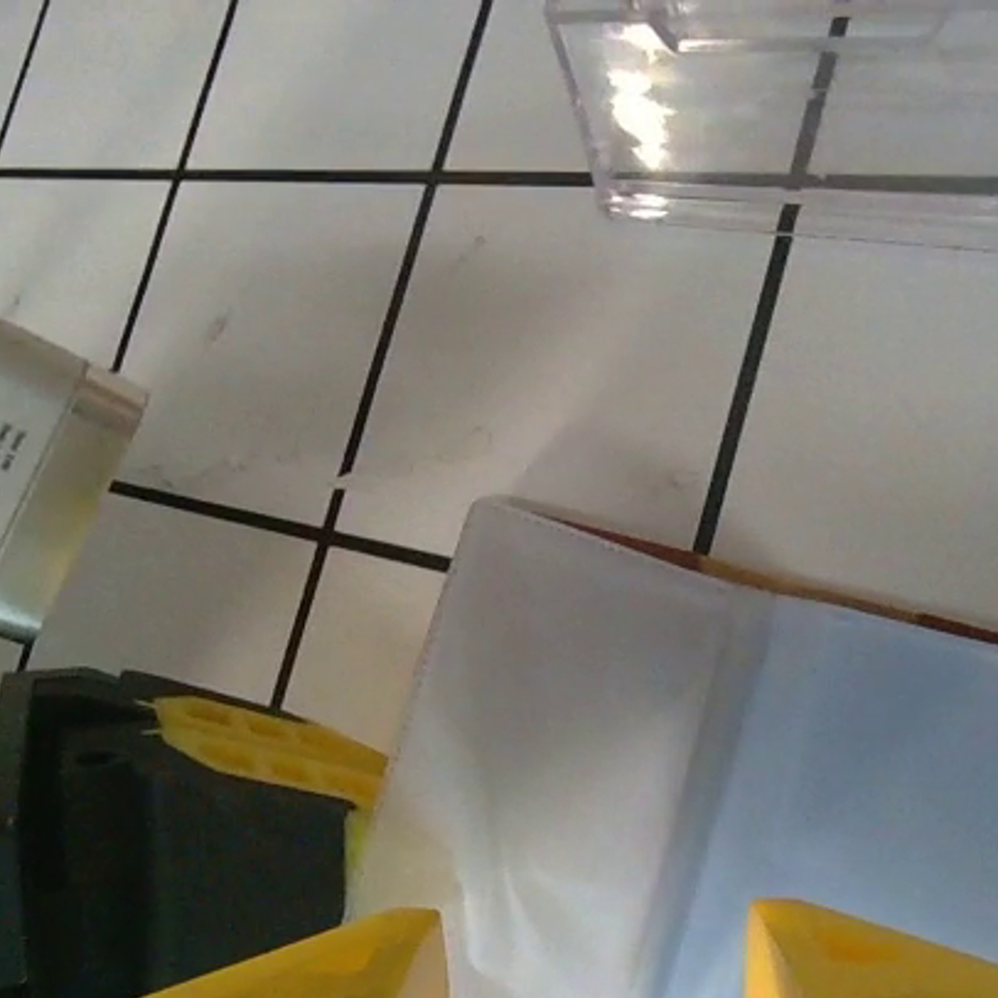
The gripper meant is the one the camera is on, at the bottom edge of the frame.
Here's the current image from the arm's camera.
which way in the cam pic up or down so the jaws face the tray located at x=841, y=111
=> up
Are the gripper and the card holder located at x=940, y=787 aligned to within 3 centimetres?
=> No
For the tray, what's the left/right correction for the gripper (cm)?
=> 5.6 to the right
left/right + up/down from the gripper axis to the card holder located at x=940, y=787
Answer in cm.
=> 6.3 to the right, then 3.4 down
